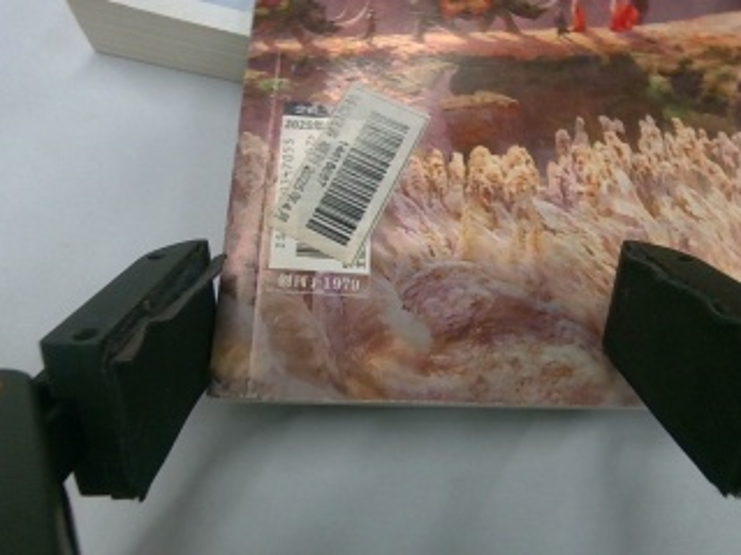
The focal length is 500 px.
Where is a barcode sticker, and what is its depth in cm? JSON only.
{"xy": [332, 202], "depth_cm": 10.0}
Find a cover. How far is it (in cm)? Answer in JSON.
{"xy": [656, 121], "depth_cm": 11.0}
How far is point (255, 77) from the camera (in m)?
0.107
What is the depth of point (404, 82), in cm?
10.9
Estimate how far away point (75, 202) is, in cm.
12.0
